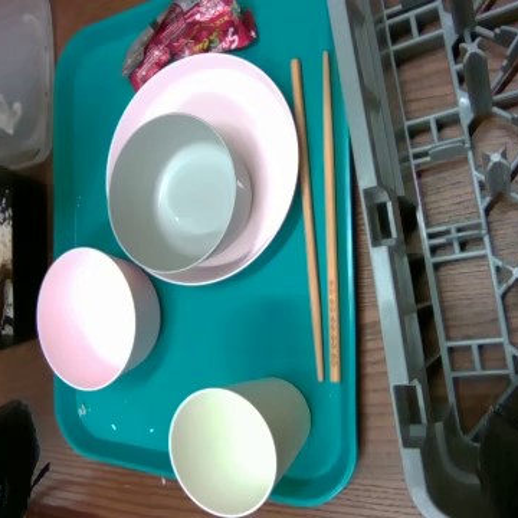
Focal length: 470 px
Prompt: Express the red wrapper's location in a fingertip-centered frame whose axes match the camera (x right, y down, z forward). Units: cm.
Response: -4.4, -21.7, 27.3

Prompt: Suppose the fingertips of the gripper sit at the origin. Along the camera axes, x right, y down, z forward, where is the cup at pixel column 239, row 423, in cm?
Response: -1.0, 6.9, 19.6

